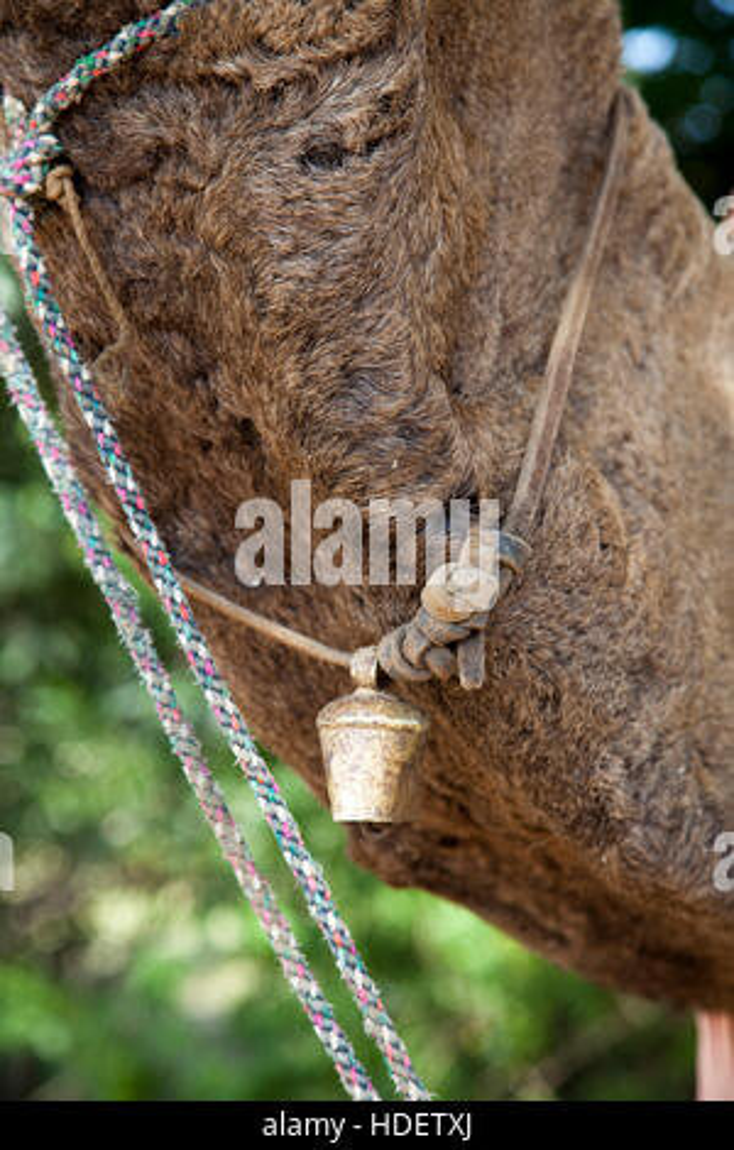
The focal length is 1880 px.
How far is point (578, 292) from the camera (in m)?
0.98
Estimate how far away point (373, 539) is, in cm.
88.9
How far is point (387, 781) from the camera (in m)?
0.88
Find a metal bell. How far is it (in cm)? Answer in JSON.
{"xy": [370, 749], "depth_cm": 87.4}
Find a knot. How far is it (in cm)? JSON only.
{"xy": [453, 620], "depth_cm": 86.2}
